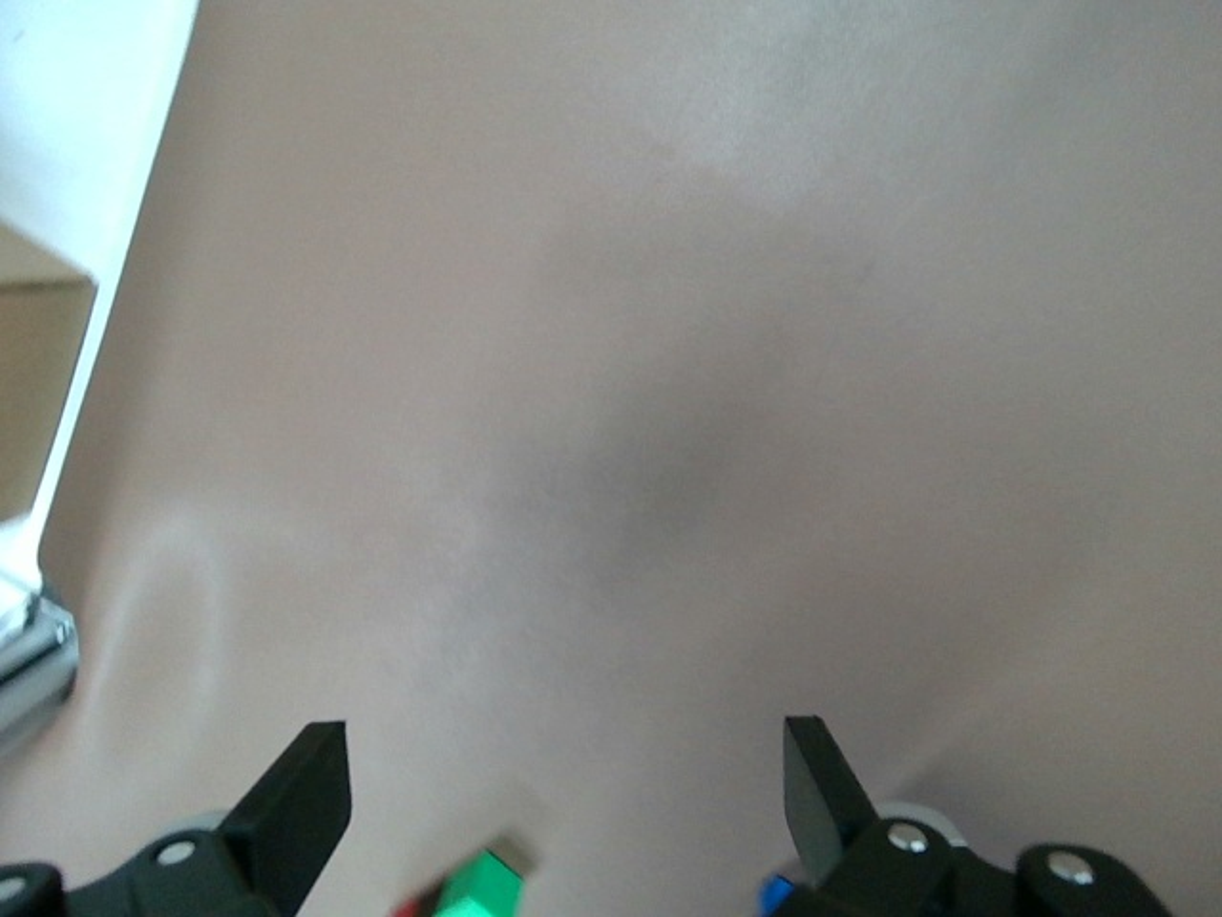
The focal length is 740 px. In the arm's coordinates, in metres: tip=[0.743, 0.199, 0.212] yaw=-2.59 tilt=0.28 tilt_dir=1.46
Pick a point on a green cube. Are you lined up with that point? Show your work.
Green cube: pixel (487, 887)
Where the gripper would land: (666, 437)
Error right in the picture: about -0.106 m
Error up in the picture: about -0.294 m
Picture right, in the arm's axes = (cos(yaw), sin(yaw)) = (cos(-2.59), sin(-2.59)) = (-0.852, -0.524)
Picture up, in the arm's axes = (-sin(yaw), cos(yaw)) = (0.524, -0.852)
Move = error right * picture right + error up * picture up = -0.106 * (-0.852, -0.524) + (-0.294) * (0.524, -0.852) = (-0.064, 0.306) m
New position = tip + move = (0.743, 0.199) + (-0.064, 0.306) = (0.679, 0.505) m
Distance to move = sqrt((-0.064)^2 + 0.306^2) = 0.313 m
Lined up (within 0.02 m)? 0.313 >= 0.02, so no
